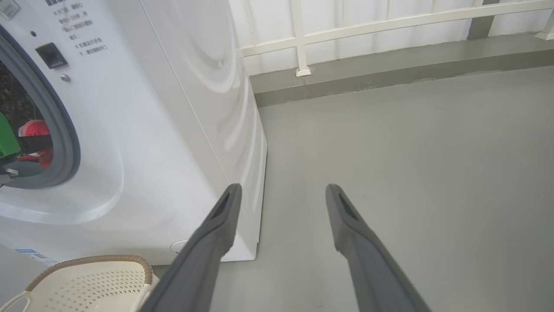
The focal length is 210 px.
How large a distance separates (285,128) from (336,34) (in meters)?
0.444

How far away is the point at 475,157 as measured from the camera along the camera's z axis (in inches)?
21.52

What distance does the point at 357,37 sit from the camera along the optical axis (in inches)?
37.23

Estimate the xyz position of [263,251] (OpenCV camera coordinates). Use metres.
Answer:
(-0.028, 0.214, 0.473)

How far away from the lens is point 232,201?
0.085 m

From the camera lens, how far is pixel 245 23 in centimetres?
83.4

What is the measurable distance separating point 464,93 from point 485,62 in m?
0.211

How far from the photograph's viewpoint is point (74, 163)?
29.0cm

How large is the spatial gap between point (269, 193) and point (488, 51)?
3.545ft

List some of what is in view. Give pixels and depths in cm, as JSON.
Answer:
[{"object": "raised grey kerb", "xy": [390, 73], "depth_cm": 87.3}, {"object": "washer", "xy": [173, 130], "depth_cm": 22.6}]

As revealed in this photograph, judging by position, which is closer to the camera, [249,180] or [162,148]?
[162,148]

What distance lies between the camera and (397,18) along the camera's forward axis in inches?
33.50

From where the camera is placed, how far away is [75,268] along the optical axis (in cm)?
39.3

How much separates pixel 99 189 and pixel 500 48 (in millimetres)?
1412

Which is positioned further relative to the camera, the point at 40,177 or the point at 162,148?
the point at 40,177

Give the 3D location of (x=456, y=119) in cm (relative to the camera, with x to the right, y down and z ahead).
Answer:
(58.9, -11.5, 67.5)

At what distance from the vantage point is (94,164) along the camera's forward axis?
29.0cm

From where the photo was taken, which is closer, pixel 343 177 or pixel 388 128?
pixel 343 177
